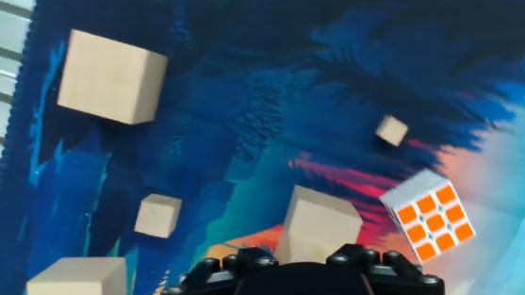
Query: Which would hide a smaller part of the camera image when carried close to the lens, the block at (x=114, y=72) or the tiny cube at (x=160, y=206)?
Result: the tiny cube
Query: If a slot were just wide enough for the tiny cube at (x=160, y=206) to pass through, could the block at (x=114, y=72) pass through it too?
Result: no
